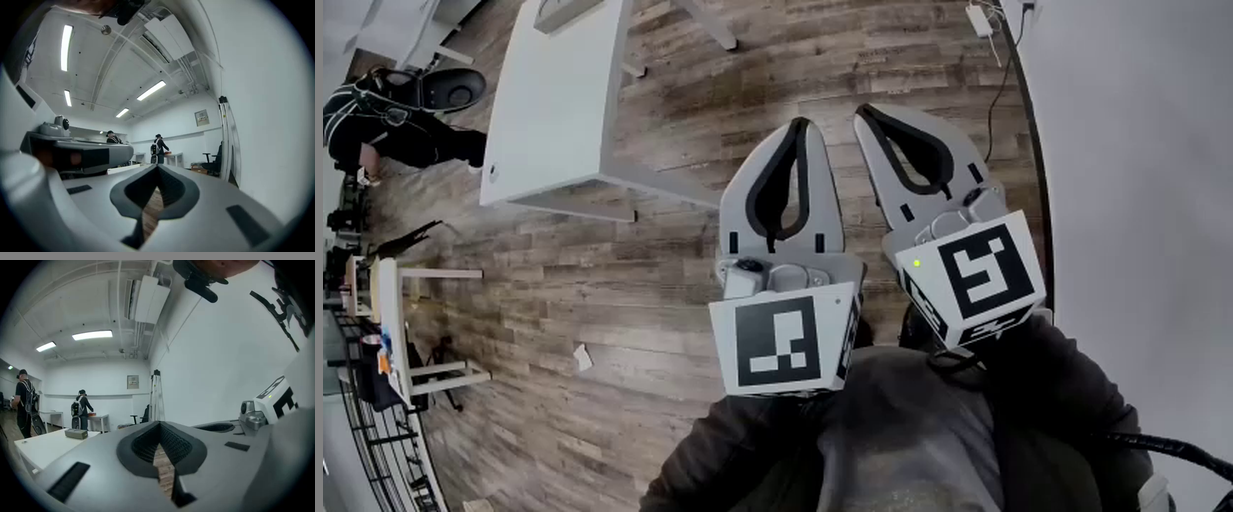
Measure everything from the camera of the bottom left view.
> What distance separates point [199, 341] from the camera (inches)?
It's roughly 26.6 inches from the lens.
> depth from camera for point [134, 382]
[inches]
Somewhere near 110.3 inches.
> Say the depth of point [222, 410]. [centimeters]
The depth is 49.3 centimeters.
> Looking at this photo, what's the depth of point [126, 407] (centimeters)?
Point [126, 407] sits about 257.0 centimeters away.
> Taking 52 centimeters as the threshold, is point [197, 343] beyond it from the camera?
Yes
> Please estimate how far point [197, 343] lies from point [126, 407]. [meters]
Somewhere around 2.786 meters.
